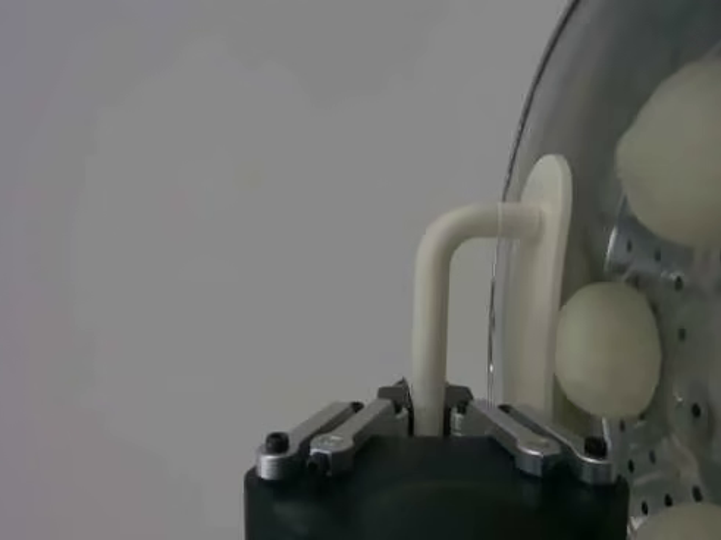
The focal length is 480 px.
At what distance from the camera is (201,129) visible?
49.8 cm

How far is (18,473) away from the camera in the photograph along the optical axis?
58.6 cm

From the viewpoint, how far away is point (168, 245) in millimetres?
531

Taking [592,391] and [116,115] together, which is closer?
[592,391]

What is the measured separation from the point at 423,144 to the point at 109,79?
31.4cm

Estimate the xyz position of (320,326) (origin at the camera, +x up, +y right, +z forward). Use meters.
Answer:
(-0.062, -0.042, 0.536)

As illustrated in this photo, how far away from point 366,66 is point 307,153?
103 millimetres

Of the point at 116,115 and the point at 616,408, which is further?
the point at 116,115

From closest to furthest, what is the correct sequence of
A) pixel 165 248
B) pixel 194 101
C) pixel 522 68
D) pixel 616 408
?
1. pixel 616 408
2. pixel 522 68
3. pixel 194 101
4. pixel 165 248

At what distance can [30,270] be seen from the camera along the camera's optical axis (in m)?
0.542

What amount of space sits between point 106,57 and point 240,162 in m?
0.155

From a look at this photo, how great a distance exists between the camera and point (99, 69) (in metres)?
0.491

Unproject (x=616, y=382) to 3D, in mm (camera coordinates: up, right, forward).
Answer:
(-58, 133, 239)

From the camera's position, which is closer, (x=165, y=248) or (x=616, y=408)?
(x=616, y=408)

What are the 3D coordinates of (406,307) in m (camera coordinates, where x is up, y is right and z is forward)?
(-0.041, 0.051, 0.525)

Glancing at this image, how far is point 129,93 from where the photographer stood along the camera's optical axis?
19.43 inches

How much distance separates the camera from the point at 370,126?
1.617 feet

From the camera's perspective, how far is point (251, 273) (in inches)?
20.92

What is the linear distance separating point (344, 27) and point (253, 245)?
0.237 metres

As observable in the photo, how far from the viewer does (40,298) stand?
1.794 ft

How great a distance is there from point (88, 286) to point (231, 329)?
15.5 centimetres

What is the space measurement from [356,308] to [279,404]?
0.465 ft

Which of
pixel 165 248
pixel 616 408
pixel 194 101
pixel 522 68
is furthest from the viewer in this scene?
pixel 165 248
